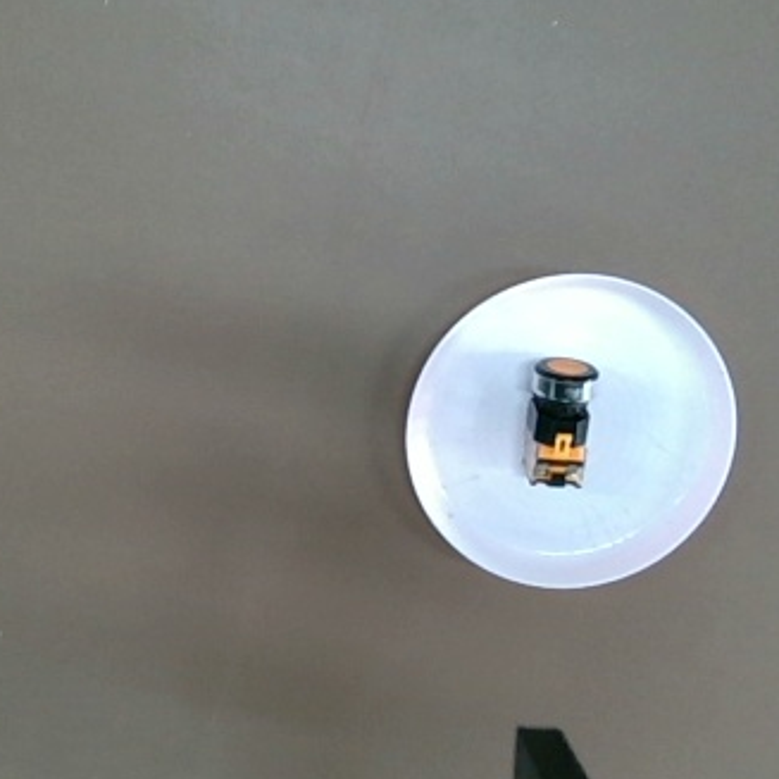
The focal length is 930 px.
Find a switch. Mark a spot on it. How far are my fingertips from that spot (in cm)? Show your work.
Where the fingertips would meet: at (252, 749), depth ≈ 16.4 cm
Switch: at (563, 418), depth ≈ 49.8 cm
Ahead = object depth - fingertip depth = 49.8 - 16.4 = 33.4 cm
Right of the fingertips ≈ 14.6 cm
Down from the fingertips ≈ -5.7 cm
Distance = √(ahead² + right² + down²) = √(33.4² + 14.6² + (-5.7)²) = 36.9 cm
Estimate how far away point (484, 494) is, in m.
0.550
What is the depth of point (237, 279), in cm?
53.0
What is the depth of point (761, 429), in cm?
53.3
